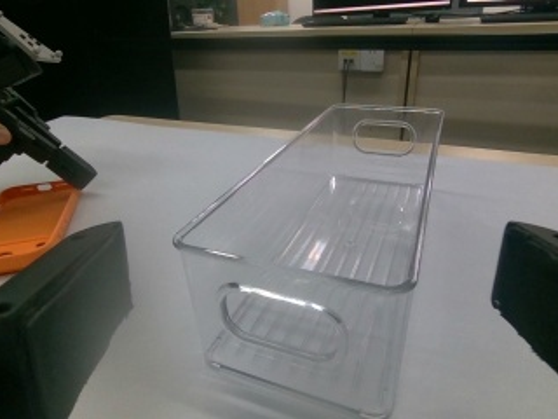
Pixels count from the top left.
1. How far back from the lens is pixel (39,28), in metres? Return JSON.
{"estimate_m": 1.102}
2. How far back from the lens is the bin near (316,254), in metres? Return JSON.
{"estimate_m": 0.273}
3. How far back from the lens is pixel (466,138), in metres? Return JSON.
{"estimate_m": 1.458}
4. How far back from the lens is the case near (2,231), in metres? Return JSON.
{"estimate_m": 0.316}
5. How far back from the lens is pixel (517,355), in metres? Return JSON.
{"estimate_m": 0.189}
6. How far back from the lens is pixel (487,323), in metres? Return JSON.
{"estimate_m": 0.208}
